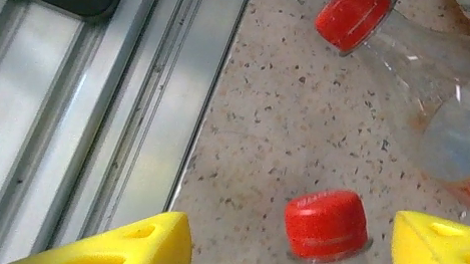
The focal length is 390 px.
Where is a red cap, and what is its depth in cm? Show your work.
Position in the image: (325, 221)
Opposite edges: (286, 232), (365, 216)
Apparent size = √((365 − 286)² + (232 − 216)²) = 81 px
Actual size ≈ 2.9 cm
Distance from the camera = focal length × actual size / apparent size = 390 × 2.9 / 81 = 14.0 cm
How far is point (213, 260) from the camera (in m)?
0.166
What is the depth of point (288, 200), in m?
0.178
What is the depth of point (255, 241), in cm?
17.2
